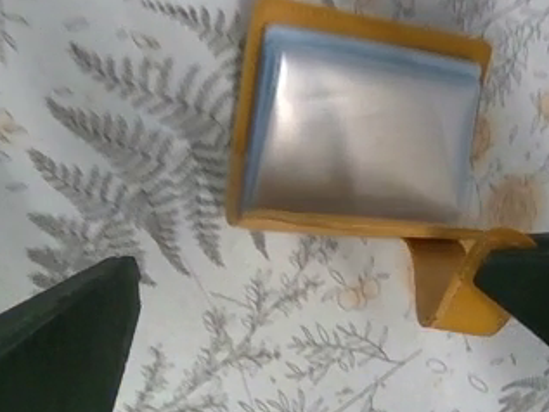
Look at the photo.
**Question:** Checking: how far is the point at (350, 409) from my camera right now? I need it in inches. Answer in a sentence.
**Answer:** The point at (350, 409) lies at roughly 12.0 inches from the camera.

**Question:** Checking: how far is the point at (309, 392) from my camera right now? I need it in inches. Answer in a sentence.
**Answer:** The point at (309, 392) lies at roughly 11.7 inches from the camera.

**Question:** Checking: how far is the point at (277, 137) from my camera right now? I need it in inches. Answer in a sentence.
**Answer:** The point at (277, 137) lies at roughly 10.8 inches from the camera.

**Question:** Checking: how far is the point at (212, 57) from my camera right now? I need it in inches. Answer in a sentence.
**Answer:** The point at (212, 57) lies at roughly 10.7 inches from the camera.

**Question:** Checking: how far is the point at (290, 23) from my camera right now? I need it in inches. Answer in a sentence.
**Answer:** The point at (290, 23) lies at roughly 10.8 inches from the camera.

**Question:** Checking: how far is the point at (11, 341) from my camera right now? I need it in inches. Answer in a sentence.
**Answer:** The point at (11, 341) lies at roughly 4.0 inches from the camera.

